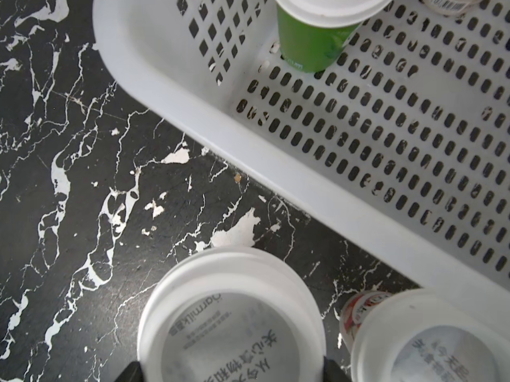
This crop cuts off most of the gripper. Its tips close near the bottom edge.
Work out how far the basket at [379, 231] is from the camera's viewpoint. About 96 millimetres
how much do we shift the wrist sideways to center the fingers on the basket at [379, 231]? 52 millimetres right
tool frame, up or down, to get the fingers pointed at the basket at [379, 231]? Up
